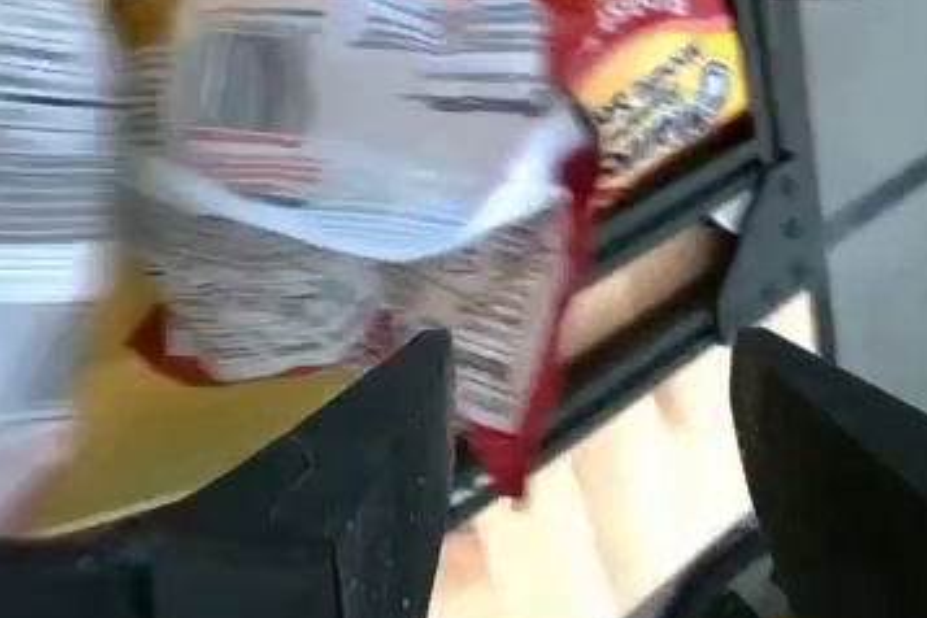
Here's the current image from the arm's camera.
> How would you describe where the silvery-and-red packet seen at <349, 157> is, relative to the fingers, on all three gripper axes? Reply in plain English.
About 4.2 cm to the left, 1.1 cm up and 5.3 cm forward.
